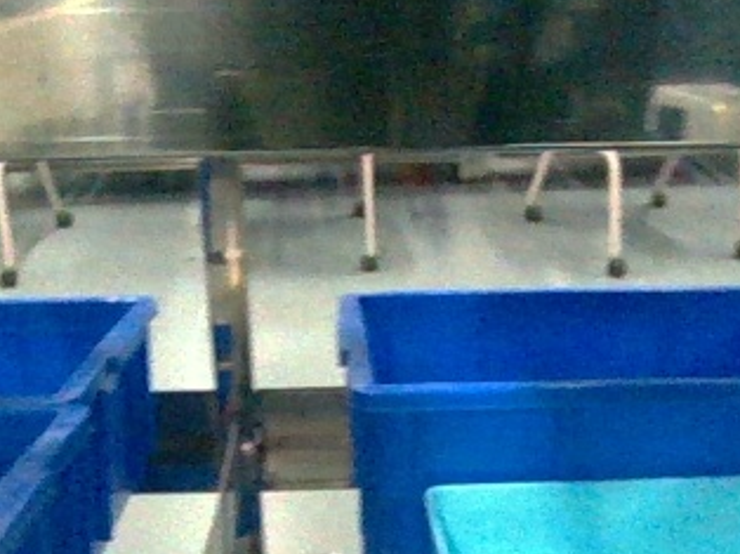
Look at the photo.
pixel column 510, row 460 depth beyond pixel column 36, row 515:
196 millimetres
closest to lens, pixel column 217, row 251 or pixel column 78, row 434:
pixel column 78, row 434
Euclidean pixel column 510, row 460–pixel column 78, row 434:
298 millimetres
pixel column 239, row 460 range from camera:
913 millimetres
